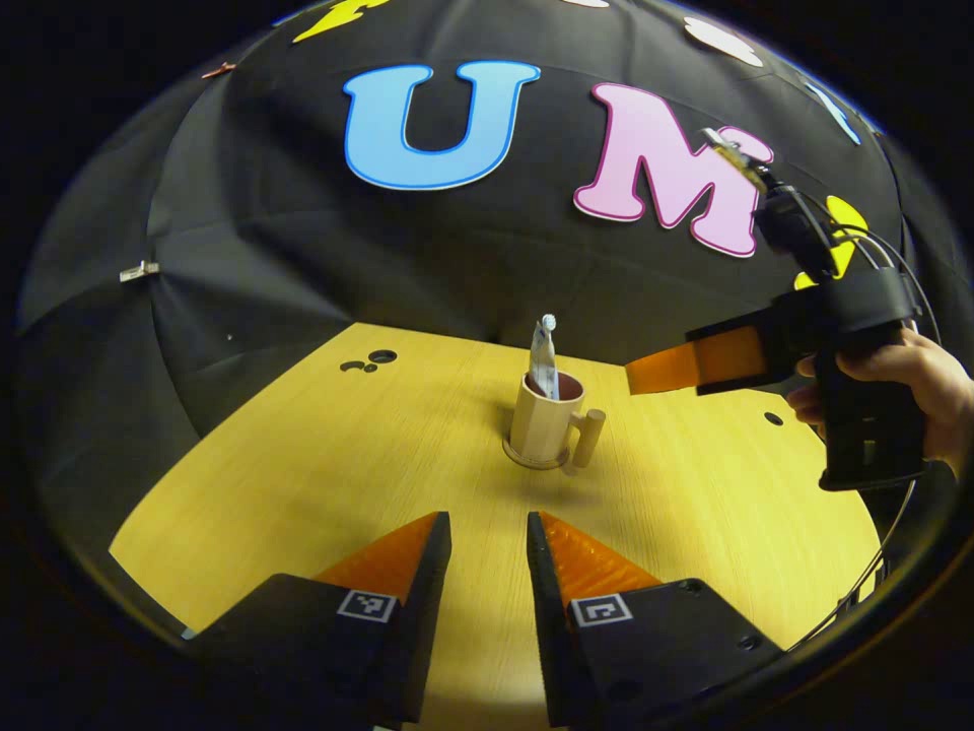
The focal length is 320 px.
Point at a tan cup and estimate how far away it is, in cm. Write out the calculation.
Location: (544, 419)
Endpoints: (514, 410), (598, 434)
Apparent size = √((598 − 514)² + (434 − 410)²) = 87 px
Actual size ≈ 10.1 cm
Distance = focal length × actual size ÷ apparent size = 320 × 10.1 ÷ 87 = 37.1 cm
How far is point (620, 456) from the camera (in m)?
0.422
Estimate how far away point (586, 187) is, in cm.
41.5
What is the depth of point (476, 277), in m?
0.579
